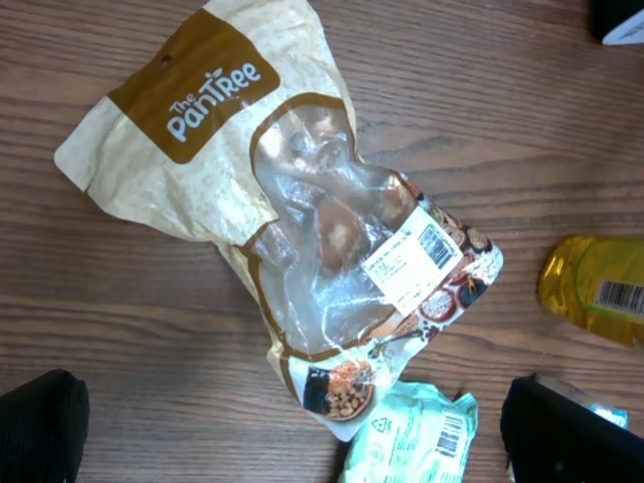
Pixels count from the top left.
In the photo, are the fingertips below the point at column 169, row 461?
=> no
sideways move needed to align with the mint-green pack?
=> 8 cm to the right
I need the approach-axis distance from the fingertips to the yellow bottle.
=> approx. 12 cm
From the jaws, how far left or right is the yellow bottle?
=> 18 cm to the right
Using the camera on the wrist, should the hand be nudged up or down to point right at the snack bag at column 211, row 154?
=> up
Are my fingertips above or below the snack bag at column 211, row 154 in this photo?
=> below
